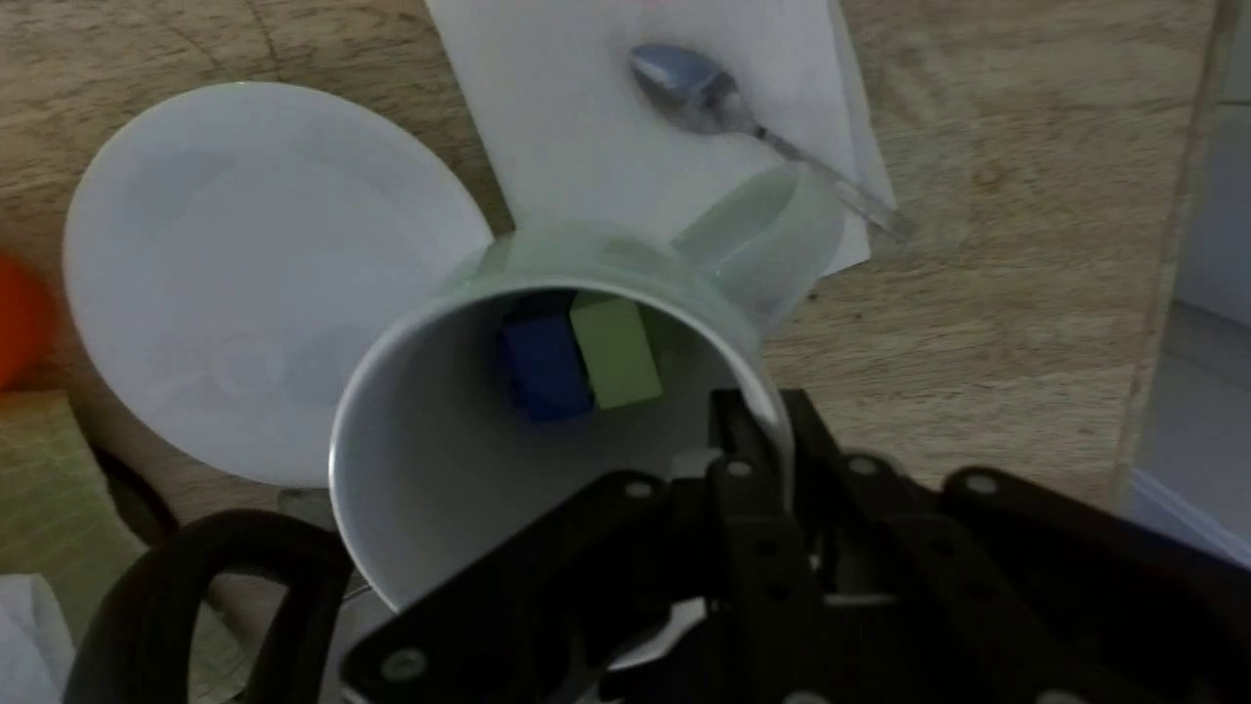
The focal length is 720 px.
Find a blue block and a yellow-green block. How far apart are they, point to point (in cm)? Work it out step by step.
Blue block: at (547, 369), depth ≈ 21.0 cm
Yellow-green block: at (618, 354), depth ≈ 20.6 cm
Gap in the image plane ≈ 2.1 cm
Depth gap = 21.0 − 20.6 = 0.4 cm
Straight-line distance = √(gap in the image plane² + depth gap²) = √(2.1² + 0.4²) = 2.1 cm
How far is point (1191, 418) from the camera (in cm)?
65.2
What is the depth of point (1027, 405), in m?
0.368
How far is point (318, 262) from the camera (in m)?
0.296
